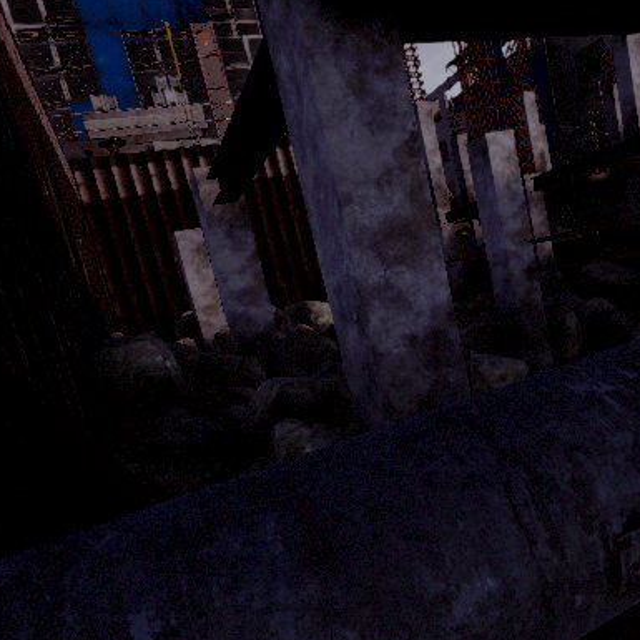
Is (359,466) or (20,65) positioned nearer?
(359,466)

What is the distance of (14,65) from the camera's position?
8.18 m

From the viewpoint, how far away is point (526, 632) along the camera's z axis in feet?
3.39

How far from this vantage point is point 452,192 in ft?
178

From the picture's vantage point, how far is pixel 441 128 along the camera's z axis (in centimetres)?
5442

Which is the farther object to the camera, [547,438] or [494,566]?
[547,438]

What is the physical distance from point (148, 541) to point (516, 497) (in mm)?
761

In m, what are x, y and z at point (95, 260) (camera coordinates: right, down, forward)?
(-5.83, -1.49, 14.98)

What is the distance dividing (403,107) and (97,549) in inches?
117

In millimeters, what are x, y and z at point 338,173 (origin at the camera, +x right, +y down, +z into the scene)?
(125, -822, 3140)

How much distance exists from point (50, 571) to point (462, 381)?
2753 mm

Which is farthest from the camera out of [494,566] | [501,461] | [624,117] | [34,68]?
[34,68]

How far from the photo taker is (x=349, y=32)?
3.19m

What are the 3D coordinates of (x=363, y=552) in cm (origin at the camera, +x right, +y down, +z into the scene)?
(9, 46, 100)

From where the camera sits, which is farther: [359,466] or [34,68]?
[34,68]

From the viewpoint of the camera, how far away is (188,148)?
1752 centimetres

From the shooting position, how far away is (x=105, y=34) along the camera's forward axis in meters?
72.3

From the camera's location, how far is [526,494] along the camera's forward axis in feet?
3.61

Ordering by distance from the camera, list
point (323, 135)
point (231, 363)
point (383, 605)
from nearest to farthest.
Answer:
point (383, 605) < point (323, 135) < point (231, 363)

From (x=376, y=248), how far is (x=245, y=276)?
501 cm

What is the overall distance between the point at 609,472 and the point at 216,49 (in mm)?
83319

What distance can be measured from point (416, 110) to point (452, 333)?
61.9 ft

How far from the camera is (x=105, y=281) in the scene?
16574mm
